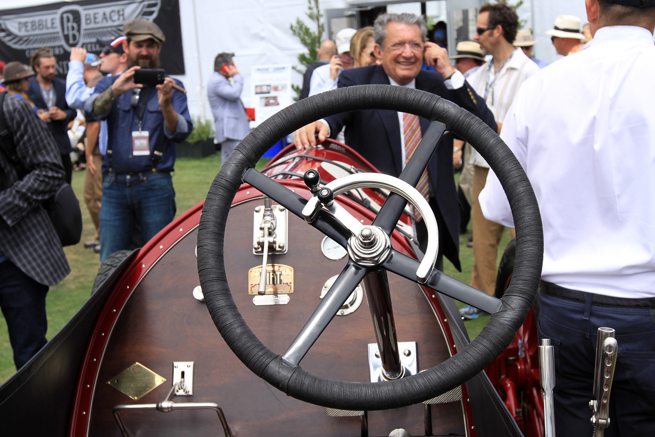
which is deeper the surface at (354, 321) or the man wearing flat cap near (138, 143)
the man wearing flat cap near (138, 143)
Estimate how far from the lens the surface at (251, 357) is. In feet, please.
7.8 ft
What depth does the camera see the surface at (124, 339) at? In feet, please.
9.8 ft
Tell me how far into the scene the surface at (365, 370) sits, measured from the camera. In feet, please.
9.6 ft
